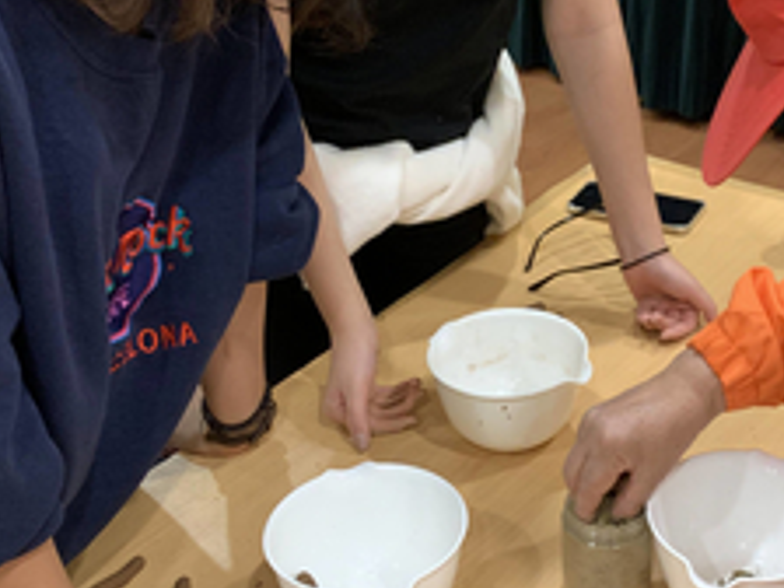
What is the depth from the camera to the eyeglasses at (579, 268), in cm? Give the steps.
Edges: (526, 289), (619, 259)
Real size across the line of sight ≈ 12.7 cm
Size in the image = √((619 − 526)² + (289 − 259)²) = 98 px
Focal length ≈ 1160 px
Depth = focal length × real size / size in the image = 1160 × 12.7 / 98 = 150.3 cm
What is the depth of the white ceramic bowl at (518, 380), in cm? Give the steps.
Edges: (427, 366), (591, 366)
Real size across the line of sight ≈ 18.0 cm
Size in the image = 591 − 427 = 164 px
Depth = focal length × real size / size in the image = 1160 × 18.0 / 164 = 127.3 cm
